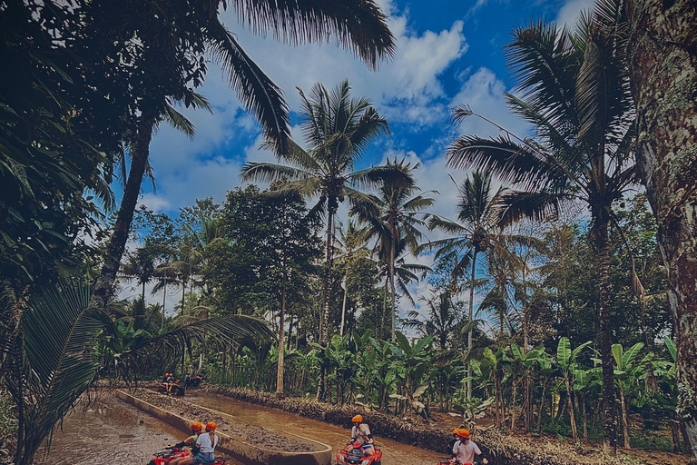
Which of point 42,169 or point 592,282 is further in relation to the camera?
point 592,282

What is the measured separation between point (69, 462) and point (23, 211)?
6105mm

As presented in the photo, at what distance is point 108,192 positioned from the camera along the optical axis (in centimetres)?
1064

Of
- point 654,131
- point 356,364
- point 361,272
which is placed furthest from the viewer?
point 361,272

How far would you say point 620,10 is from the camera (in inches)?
253

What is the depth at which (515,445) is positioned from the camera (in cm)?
807

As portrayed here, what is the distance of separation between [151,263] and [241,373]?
1556 centimetres

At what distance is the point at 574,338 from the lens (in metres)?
15.8

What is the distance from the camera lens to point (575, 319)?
15.6 m

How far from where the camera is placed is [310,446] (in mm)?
8250

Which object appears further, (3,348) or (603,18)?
(603,18)

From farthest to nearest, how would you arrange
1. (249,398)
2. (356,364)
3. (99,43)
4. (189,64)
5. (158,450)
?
(249,398) > (356,364) > (158,450) > (189,64) > (99,43)

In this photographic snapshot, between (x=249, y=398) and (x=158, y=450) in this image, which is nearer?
(x=158, y=450)

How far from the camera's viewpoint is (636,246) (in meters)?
14.3

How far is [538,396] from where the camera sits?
12633 millimetres

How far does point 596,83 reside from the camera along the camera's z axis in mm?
7680

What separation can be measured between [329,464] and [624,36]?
8.71 meters

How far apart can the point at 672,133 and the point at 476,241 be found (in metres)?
16.7

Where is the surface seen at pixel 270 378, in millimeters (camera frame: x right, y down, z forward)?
(-3788, 7111, 19609)

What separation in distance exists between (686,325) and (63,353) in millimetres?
5413

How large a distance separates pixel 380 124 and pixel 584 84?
10.7 metres

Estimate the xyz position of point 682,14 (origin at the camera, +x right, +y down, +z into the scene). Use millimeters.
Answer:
(2078, -1351, 2496)

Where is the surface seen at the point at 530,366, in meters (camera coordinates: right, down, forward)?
(4.73, 3.48, 10.44)
